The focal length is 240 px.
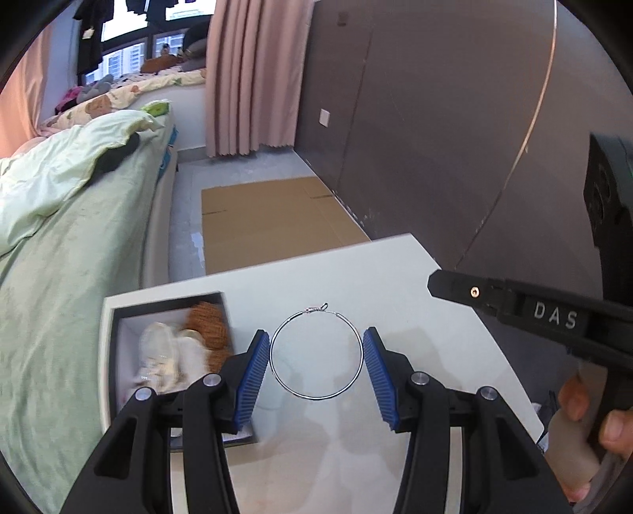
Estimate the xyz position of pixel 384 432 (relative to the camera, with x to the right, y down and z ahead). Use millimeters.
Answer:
(60, 144, 175)

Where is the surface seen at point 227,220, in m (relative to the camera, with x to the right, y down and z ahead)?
(-0.401, -0.227, 1.028)

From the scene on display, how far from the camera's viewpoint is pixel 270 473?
14.1cm

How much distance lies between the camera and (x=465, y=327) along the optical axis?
0.847 feet

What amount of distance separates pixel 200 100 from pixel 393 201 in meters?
1.332

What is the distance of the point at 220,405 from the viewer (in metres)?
0.068

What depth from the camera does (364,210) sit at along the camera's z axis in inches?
41.82

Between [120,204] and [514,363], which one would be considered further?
[514,363]

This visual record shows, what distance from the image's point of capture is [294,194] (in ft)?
4.045

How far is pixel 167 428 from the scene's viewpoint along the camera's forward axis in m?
0.061

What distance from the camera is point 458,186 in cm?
59.1

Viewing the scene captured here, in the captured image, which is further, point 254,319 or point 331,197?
point 331,197

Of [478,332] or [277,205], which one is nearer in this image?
[478,332]

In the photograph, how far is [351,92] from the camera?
0.895 meters

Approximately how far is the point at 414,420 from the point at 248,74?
157.9 centimetres

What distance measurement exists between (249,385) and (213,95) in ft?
5.120

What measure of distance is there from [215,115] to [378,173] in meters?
1.068
